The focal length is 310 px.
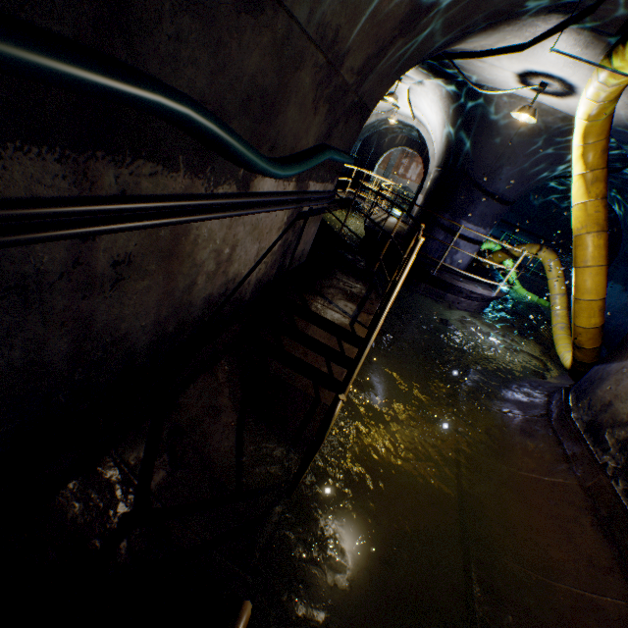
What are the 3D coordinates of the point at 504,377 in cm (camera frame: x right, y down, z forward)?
(376, 125, 619)

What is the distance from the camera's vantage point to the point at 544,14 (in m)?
3.59

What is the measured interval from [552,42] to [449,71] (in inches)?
109

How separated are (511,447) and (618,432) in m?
1.16

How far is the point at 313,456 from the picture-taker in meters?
2.18

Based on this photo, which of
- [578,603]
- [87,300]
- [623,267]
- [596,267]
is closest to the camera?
[87,300]

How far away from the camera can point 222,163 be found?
2029mm

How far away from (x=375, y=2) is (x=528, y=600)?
4.90 m

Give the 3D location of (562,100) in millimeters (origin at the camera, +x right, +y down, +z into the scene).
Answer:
(4311, -3698, 5441)

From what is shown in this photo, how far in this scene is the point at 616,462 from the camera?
11.8 ft

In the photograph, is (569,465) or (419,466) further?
(569,465)

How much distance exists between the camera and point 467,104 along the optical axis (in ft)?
23.7

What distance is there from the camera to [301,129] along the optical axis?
274cm

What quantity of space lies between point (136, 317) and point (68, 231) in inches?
34.2

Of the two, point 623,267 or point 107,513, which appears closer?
point 107,513

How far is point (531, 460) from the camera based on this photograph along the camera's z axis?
407cm

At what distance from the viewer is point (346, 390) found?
93.4 inches

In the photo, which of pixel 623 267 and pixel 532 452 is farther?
pixel 623 267

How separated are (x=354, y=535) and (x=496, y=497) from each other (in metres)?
1.84

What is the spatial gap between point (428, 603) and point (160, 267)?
3264mm

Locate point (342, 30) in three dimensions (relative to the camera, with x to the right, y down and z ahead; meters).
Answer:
(0.21, -2.06, 2.29)

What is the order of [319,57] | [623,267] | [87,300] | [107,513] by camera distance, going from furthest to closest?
[623,267] > [319,57] > [107,513] > [87,300]

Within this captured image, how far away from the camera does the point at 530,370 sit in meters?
6.84
